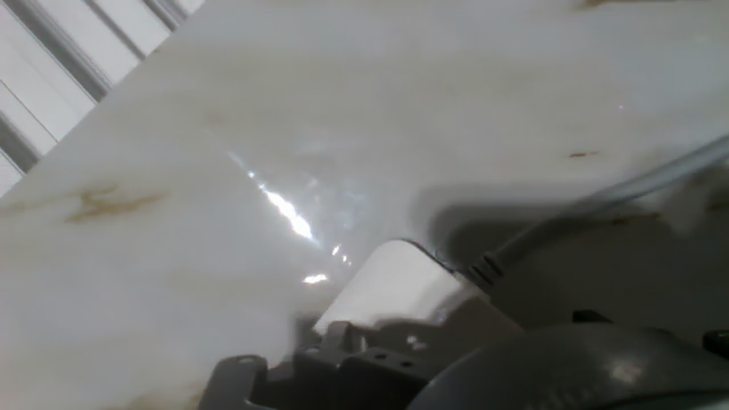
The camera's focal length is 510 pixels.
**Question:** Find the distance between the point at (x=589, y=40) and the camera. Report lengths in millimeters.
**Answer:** About 221 millimeters

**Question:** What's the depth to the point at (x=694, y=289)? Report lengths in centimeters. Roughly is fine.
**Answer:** About 22 centimeters

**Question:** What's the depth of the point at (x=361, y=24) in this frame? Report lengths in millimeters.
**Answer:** About 219 millimeters

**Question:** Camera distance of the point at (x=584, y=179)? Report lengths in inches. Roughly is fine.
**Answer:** About 9 inches

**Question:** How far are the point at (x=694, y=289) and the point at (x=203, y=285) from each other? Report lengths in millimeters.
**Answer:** About 210 millimeters

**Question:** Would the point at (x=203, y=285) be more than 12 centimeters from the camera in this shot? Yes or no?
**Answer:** Yes

